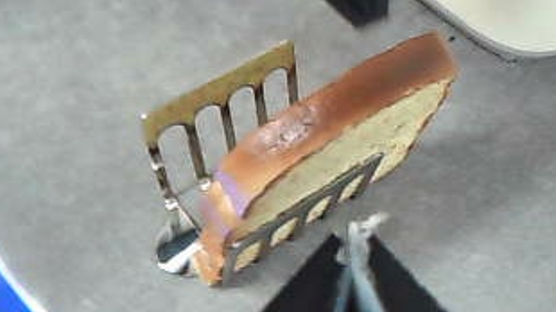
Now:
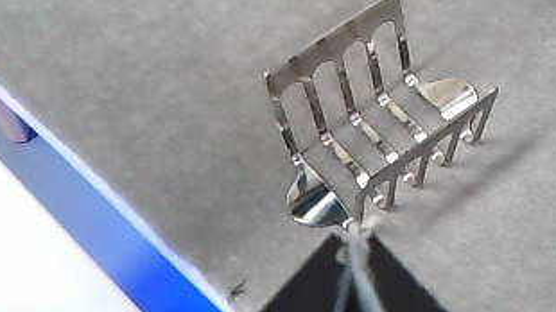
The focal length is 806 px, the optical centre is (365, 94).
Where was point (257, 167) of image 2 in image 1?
[126, 204]
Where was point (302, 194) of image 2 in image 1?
[173, 237]
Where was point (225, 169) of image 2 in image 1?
[91, 202]
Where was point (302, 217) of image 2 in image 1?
[166, 264]
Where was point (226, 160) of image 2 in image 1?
[94, 193]
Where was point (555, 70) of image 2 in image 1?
[445, 136]
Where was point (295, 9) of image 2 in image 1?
[190, 39]
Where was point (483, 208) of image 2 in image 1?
hidden
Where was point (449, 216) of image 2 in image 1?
hidden
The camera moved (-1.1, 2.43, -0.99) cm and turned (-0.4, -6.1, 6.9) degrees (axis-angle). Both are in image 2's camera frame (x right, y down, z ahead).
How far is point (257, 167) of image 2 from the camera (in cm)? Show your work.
Match in image 1: (126, 204)
Lens distortion: small
With the camera's turn undone = (126, 204) rotated by (0.4, 6.1, -6.9) degrees = (231, 218)
Disparity in y = 218 - 167 = 51 px
Pixels from centre = 218 - 94 = 124 px
Depth = (focal length * move down - pixels from centre * move ahead) / disparity = (806 * 2.43 - 124 * (-0.99)) / 51 = (1958.58 - (-122.76)) / 51 = 2081.34 / 51 = 40.8 cm
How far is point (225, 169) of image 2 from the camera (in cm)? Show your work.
Match in image 1: (91, 202)
Lens distortion: small
With the camera's turn undone = (91, 202) rotated by (0.4, 6.1, -6.9) degrees = (198, 219)
Disparity in y = 219 - 169 = 50 px
Pixels from centre = 219 - 94 = 125 px
Depth = (focal length * move down - pixels from centre * move ahead) / disparity = (806 * 2.43 - 125 * (-0.99)) / 50 = (1958.58 - (-123.75)) / 50 = 2082.33 / 50 = 41.6 cm
